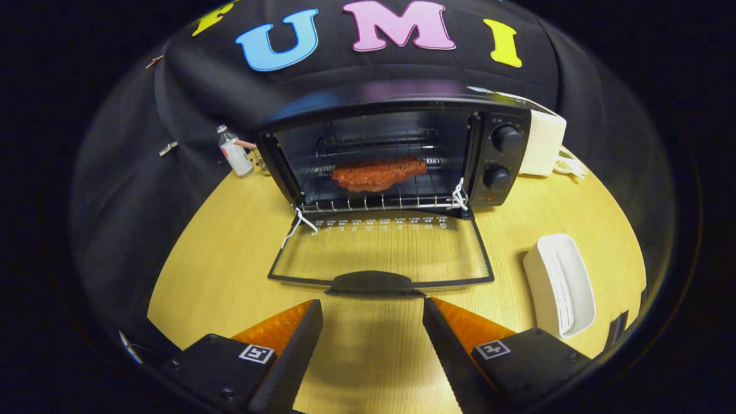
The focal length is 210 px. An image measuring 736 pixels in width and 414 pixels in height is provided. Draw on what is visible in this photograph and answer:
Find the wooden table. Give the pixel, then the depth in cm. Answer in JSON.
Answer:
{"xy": [211, 281], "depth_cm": 27.0}

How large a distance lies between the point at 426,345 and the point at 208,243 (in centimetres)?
45.3

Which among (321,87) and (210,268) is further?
(321,87)

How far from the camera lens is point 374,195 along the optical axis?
0.29 meters

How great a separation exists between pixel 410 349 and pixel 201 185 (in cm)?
105.6

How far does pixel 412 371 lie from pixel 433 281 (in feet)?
0.39

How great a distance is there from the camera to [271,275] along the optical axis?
24.3cm

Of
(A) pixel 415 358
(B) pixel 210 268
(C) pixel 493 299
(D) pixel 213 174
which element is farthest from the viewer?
(D) pixel 213 174

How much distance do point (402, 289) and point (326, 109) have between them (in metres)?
0.23

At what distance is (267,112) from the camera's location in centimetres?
64.8

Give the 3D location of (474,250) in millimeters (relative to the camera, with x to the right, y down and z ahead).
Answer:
(138, 63, 238)

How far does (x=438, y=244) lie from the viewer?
10.04 inches

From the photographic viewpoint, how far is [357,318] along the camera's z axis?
202 millimetres

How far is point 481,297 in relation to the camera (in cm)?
19.1

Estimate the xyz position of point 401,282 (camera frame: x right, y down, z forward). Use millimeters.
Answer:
(35, 89, 200)

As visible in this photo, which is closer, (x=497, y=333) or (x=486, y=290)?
(x=497, y=333)

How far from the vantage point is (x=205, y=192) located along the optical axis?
769 mm

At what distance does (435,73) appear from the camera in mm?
538
